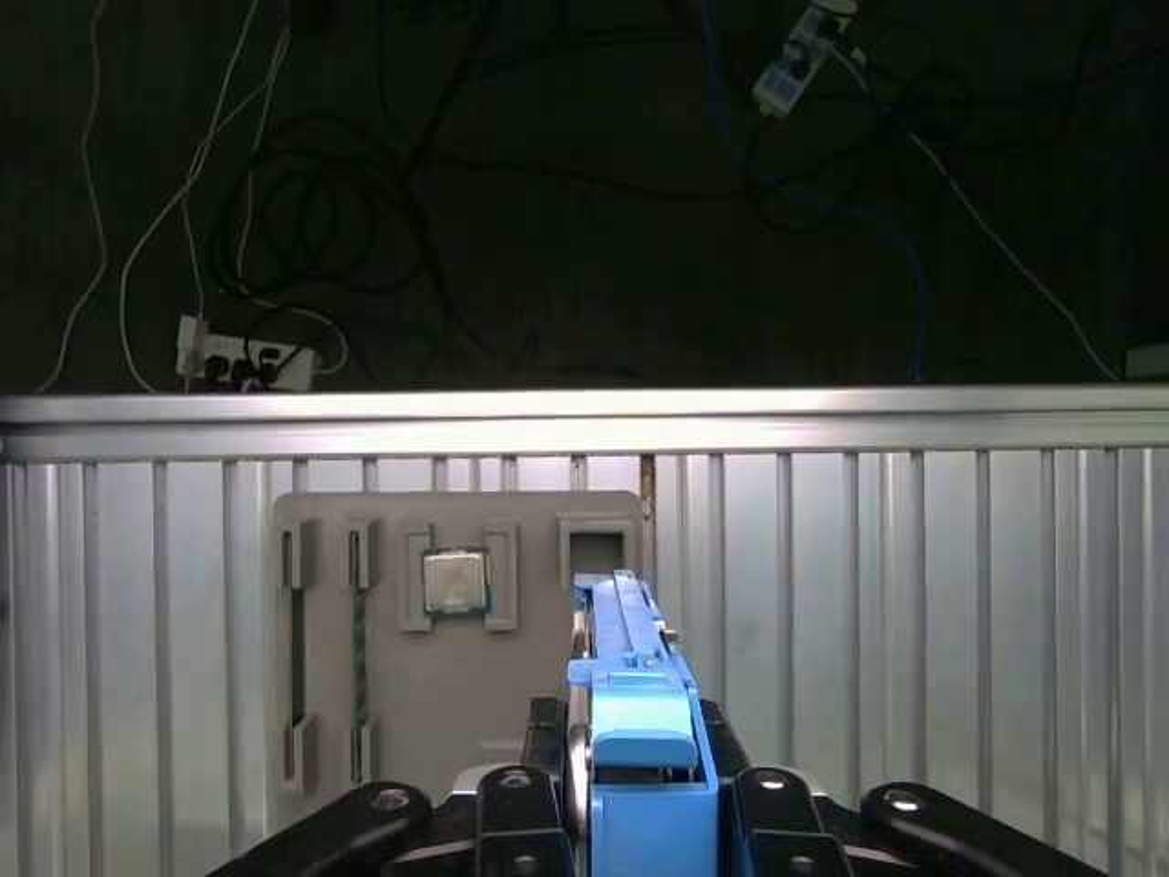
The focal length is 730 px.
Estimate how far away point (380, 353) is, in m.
1.233
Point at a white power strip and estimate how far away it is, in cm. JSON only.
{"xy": [201, 348], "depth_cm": 120.2}
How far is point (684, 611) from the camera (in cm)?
41.7
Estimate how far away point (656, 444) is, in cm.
41.6
